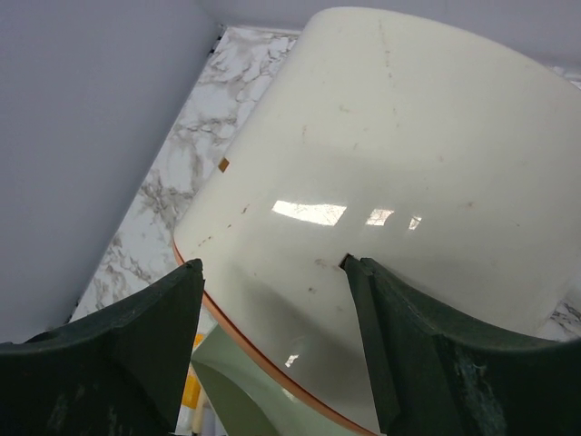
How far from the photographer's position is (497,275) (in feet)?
0.44

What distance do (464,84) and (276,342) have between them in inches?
5.10

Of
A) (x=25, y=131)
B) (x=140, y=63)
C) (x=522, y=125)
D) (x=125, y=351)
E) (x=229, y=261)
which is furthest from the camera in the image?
(x=140, y=63)

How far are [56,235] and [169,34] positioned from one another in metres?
0.45

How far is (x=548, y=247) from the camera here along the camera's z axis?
0.445ft

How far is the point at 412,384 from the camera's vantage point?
81mm

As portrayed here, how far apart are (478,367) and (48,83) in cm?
73.2

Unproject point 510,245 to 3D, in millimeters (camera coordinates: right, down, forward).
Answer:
(82, 10, 134)

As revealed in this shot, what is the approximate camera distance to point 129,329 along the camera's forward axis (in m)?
0.08

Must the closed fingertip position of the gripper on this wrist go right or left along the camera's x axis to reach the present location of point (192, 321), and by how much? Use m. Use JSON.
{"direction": "left", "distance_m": 0.032}

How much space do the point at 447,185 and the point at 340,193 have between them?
4.1 cm

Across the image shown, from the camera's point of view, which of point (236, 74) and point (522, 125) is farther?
point (236, 74)

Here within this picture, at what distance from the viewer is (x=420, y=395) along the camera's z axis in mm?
76

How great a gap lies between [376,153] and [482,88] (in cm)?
4.6

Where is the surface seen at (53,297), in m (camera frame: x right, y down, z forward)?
(-0.504, 0.161, 0.737)

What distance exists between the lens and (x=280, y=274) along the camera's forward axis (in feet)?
0.51

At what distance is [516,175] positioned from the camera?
5.18 inches

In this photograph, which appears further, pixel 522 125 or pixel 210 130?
pixel 210 130

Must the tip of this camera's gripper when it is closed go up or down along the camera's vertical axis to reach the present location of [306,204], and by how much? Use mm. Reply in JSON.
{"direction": "up", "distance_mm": 26}

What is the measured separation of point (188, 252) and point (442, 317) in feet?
0.43

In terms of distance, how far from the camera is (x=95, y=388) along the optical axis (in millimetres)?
68

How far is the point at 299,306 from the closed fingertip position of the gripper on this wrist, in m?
0.02

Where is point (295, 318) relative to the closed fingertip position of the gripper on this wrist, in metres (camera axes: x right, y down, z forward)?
(0.007, 0.022, 0.003)

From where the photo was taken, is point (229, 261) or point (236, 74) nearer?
point (229, 261)

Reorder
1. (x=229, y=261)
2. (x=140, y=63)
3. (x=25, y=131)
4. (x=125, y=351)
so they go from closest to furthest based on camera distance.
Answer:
(x=125, y=351) → (x=229, y=261) → (x=25, y=131) → (x=140, y=63)

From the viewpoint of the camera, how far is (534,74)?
0.13 meters

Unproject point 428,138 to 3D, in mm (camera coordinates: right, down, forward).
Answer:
(53, -32, 138)
